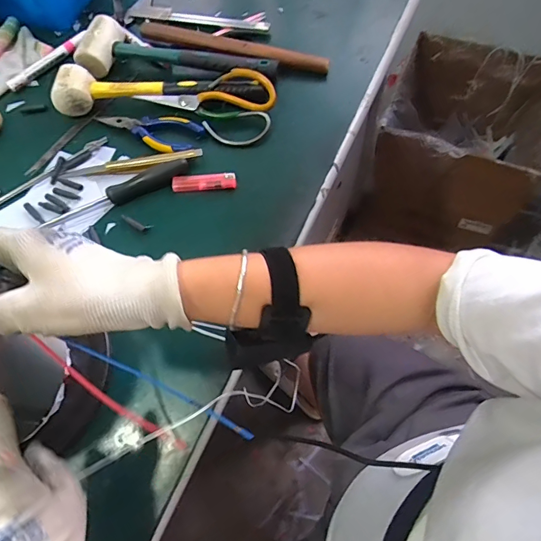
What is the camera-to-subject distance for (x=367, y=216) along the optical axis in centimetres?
128.6

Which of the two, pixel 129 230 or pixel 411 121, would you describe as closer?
pixel 129 230

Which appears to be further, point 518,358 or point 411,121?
point 411,121

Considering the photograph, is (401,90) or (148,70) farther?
(401,90)

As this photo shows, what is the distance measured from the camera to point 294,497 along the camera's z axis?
1.05 meters

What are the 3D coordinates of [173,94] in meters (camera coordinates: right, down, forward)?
(-0.130, -0.238, 0.557)

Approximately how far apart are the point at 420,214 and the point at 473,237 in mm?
163

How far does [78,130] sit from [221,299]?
17.17 inches

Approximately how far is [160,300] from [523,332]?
0.22 meters

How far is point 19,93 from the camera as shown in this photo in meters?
0.62

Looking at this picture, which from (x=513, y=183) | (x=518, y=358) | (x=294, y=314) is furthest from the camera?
(x=513, y=183)

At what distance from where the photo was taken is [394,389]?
58.4cm

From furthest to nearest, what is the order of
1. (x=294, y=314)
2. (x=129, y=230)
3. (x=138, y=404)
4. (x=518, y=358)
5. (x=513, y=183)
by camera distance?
(x=513, y=183)
(x=129, y=230)
(x=138, y=404)
(x=294, y=314)
(x=518, y=358)

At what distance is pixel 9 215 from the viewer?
52.0cm

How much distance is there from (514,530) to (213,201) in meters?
0.42

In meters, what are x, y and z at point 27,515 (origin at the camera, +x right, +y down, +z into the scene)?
(-0.165, 0.167, 0.287)

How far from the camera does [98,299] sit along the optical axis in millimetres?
252

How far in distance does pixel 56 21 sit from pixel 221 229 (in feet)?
1.53

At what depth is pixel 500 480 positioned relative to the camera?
0.25 metres

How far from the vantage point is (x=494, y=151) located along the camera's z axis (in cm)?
122.8

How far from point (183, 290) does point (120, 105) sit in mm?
444

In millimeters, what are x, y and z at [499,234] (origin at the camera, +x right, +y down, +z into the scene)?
(659, -102, 1174)

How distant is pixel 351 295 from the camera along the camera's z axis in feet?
0.98
